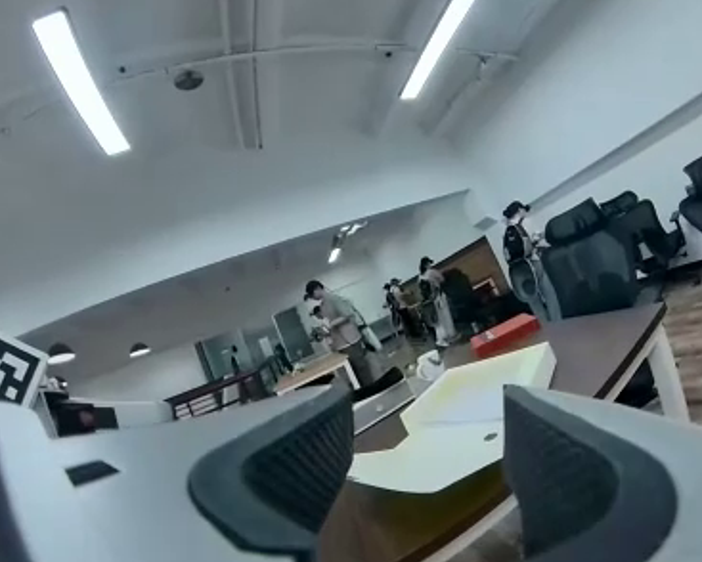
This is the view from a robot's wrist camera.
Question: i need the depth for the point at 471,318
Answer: 392 centimeters

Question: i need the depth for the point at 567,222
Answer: 121 centimeters

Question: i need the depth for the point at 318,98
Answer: 301 centimeters

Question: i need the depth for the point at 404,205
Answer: 368 centimeters

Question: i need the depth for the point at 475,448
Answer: 45 centimeters

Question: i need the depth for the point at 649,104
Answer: 136 centimeters

